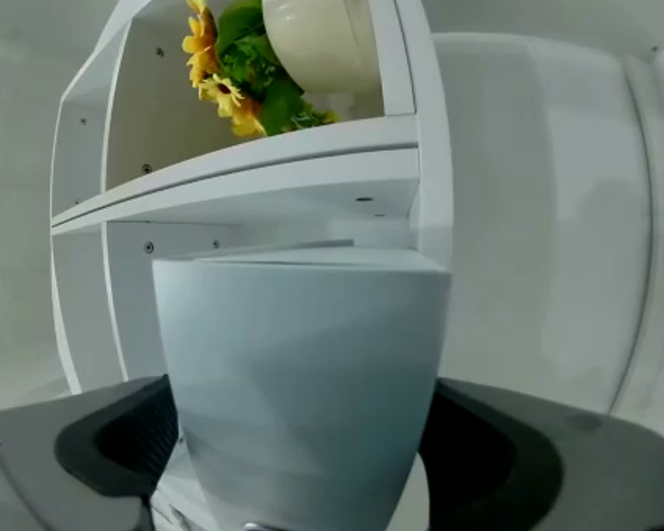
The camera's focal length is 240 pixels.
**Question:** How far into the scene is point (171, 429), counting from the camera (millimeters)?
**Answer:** About 70 mm.

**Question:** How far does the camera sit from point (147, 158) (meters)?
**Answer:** Roughly 0.242 m.

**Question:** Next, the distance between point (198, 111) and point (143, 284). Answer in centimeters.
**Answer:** Somewhere around 29.3 cm.

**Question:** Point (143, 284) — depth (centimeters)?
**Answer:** 25.2 cm, roughly.

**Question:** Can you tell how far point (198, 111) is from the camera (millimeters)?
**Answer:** Approximately 313 mm.

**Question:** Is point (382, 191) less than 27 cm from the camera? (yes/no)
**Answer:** yes

